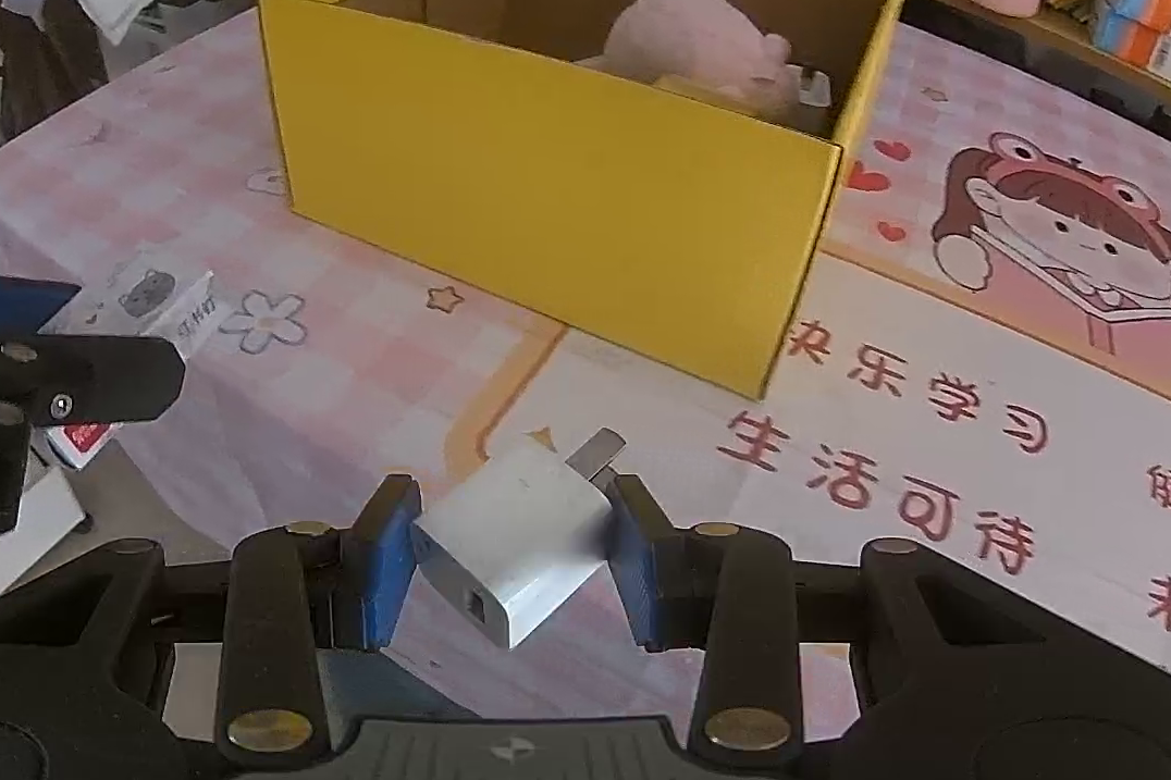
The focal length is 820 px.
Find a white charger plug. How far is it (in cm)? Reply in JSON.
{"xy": [519, 541], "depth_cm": 12.6}
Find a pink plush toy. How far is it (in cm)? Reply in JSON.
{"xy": [693, 46], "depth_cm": 36.5}
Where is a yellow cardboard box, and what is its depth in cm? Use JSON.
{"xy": [535, 187], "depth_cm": 30.3}
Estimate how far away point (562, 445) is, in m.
0.298
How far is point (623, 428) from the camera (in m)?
0.304
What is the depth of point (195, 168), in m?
0.423
